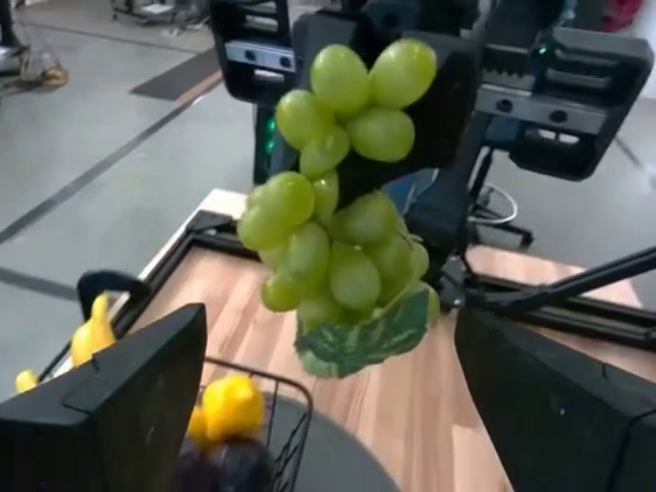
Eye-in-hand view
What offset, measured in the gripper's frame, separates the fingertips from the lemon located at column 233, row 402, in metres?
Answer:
left: 0.063 meters, down: 0.170 meters, forward: 0.182 meters
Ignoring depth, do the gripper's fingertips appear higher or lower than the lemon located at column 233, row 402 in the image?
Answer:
higher
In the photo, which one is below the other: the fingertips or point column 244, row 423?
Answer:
point column 244, row 423
